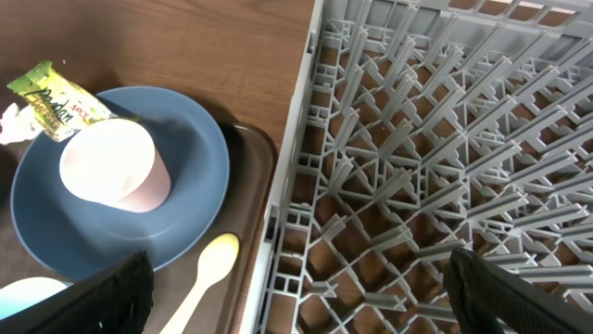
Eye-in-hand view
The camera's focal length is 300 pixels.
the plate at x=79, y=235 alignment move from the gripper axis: left by 0.219 m, down by 0.119 m
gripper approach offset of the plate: 0.172 m
